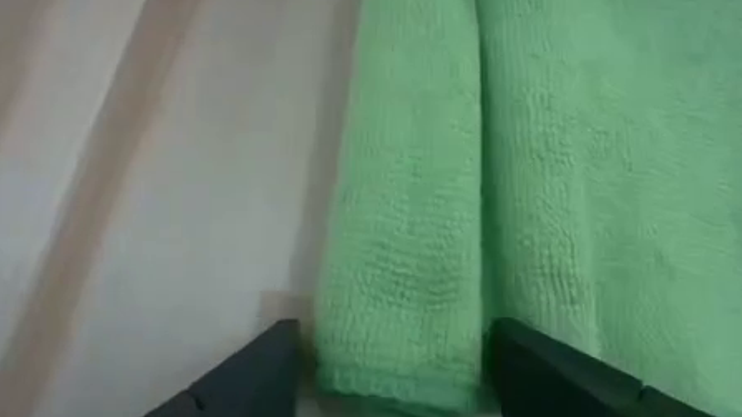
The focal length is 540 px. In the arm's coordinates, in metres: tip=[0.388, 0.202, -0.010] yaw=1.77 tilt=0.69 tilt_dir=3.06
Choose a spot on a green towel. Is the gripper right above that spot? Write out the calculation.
Green towel: pixel (605, 163)
Going straight down, the gripper lands at: (394, 338)
Error right in the image ~ 0.052 m
Error up in the image ~ 0.042 m
Image right, in the arm's axes = (cos(yaw), sin(yaw)) = (cos(1.77), sin(1.77)) = (-0.198, 0.980)
Image up, in the arm's axes = (-sin(yaw), cos(yaw)) = (-0.980, -0.198)
Move = error right * image right + error up * image up = 0.052 * (-0.198, 0.980) + 0.042 * (-0.980, -0.198) = (-0.051, 0.043) m
Target = tip + move = (0.388, 0.202) + (-0.051, 0.043) = (0.337, 0.245) m
Distance to move = sqrt((-0.051)**2 + 0.043**2) = 0.067 m
Lined up (within 0.02 m)? 0.067 >= 0.02, so no
